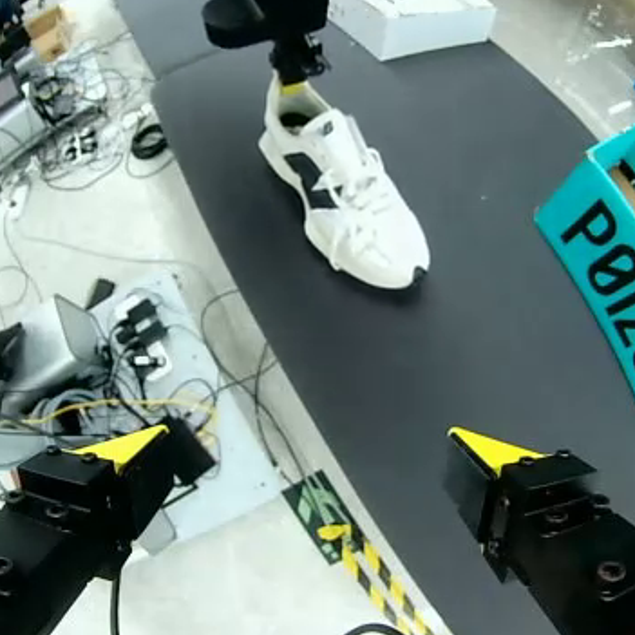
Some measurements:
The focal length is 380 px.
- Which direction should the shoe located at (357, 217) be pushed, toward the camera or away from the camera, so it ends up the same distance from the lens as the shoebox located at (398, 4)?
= away from the camera
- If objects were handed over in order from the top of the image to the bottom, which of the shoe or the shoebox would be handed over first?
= the shoebox
